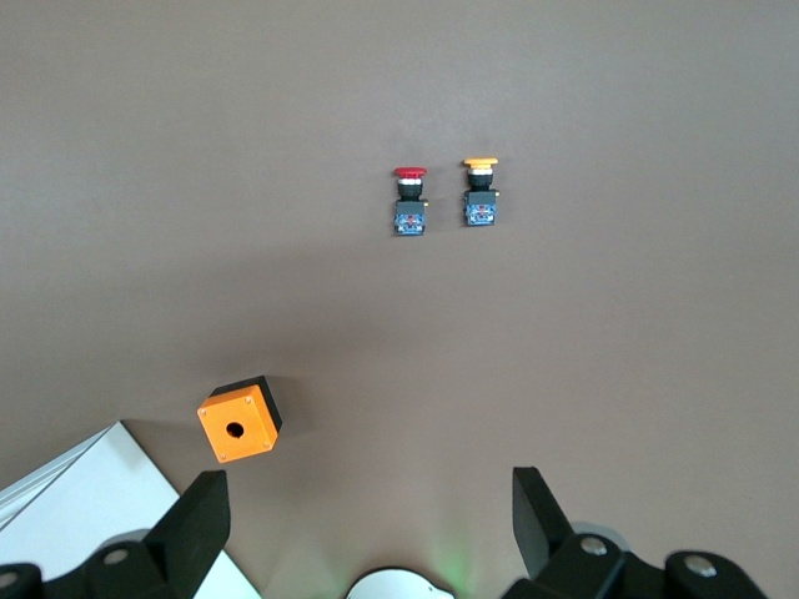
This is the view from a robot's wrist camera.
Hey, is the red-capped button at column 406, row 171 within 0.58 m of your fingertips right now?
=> Yes.
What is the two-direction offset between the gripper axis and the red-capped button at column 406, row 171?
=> 0.019 m to the right; 0.162 m up.
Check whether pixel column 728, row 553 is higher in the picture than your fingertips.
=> No.
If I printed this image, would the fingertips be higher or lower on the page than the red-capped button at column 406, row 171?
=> Lower.
